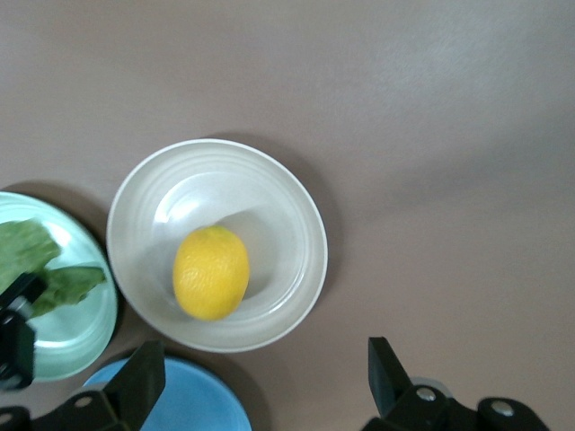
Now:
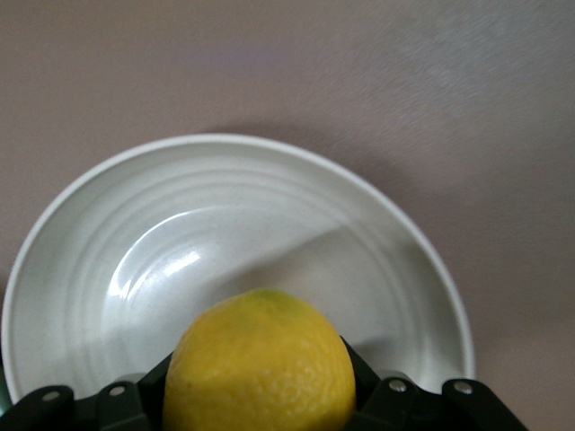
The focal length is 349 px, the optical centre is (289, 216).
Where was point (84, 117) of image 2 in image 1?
[155, 119]
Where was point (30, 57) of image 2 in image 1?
[130, 86]
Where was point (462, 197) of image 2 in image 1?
[333, 178]
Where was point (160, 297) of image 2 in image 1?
[186, 213]
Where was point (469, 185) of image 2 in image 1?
[336, 173]
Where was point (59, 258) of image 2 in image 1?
[140, 188]
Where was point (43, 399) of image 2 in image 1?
on the gripper
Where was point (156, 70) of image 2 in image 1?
[194, 101]
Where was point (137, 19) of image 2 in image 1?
[187, 76]
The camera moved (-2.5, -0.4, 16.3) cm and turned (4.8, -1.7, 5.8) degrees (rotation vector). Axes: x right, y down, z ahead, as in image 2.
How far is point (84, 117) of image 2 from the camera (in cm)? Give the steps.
Match in image 1: (155, 119)
Lens distortion: small
Without the rotation = (155, 119) rotated by (-4.8, 1.7, -5.8) degrees = (162, 164)
Parallax in x = 162 - 84 = 78 px
Pixels from centre = 162 - 289 = -127 px
Depth = (focal length * move right - pixels from centre * move ahead) / parallax = (349 * (-2.5) - (-127) * 16.3) / 78 = (-872.5 - (-2070.1)) / 78 = 1197.6 / 78 = 15.4 cm
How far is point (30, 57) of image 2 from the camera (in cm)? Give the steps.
Match in image 1: (130, 86)
Lens distortion: small
Without the rotation = (130, 86) rotated by (-4.8, 1.7, -5.8) degrees = (136, 135)
Parallax in x = 136 - 30 = 106 px
Pixels from centre = 136 - 289 = -153 px
Depth = (focal length * move right - pixels from centre * move ahead) / parallax = (349 * (-2.5) - (-153) * 16.3) / 106 = (-872.5 - (-2493.9)) / 106 = 1621.4 / 106 = 15.3 cm
